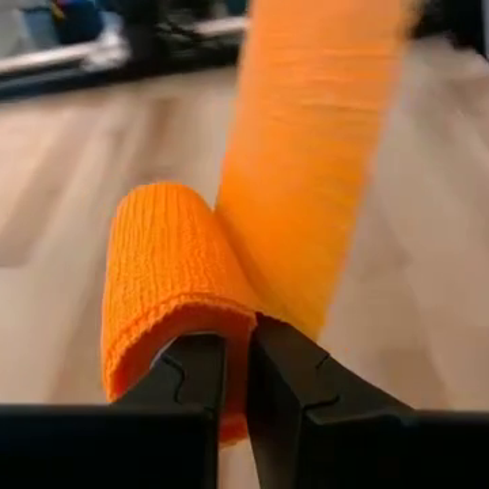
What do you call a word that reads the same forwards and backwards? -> It is called a palindrome.
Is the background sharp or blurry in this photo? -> The background is blurry.
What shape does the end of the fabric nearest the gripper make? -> It curls into an open, rounded tube.
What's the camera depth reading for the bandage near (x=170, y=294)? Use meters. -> 0.090 m.
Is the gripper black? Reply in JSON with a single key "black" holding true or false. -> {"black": true}
